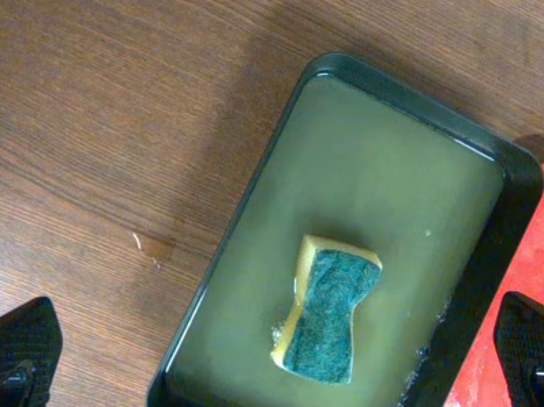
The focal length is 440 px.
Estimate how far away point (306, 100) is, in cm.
32.1
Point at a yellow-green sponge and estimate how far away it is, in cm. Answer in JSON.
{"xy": [338, 268], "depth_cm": 30.0}
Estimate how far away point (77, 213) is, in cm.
30.8
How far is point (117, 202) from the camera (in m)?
0.311
